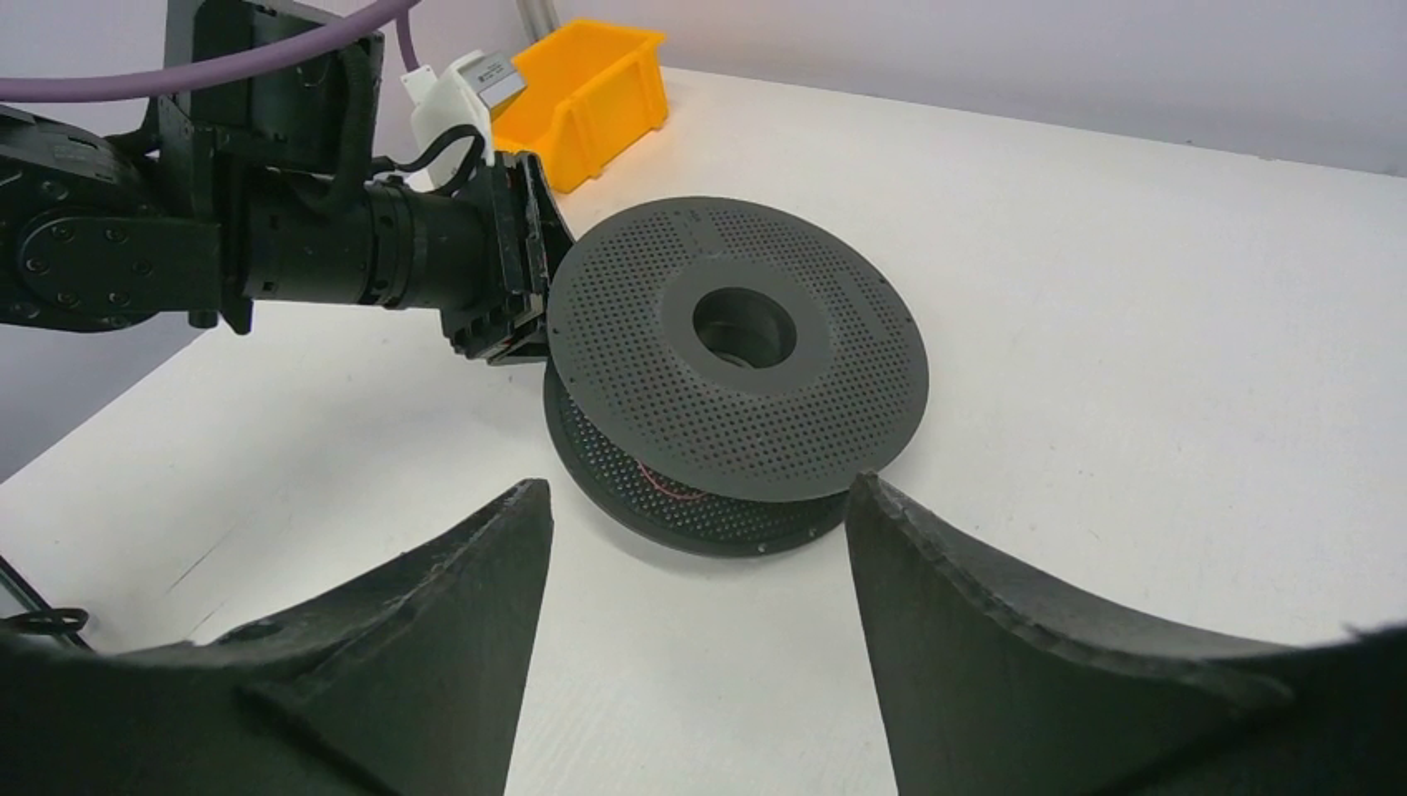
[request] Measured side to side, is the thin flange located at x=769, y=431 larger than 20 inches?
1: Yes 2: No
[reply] 2: No
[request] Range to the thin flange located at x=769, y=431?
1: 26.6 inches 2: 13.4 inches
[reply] 2: 13.4 inches
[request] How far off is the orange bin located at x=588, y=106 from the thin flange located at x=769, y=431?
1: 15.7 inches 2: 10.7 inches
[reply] 1: 15.7 inches
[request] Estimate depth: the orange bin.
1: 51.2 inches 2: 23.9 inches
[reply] 2: 23.9 inches
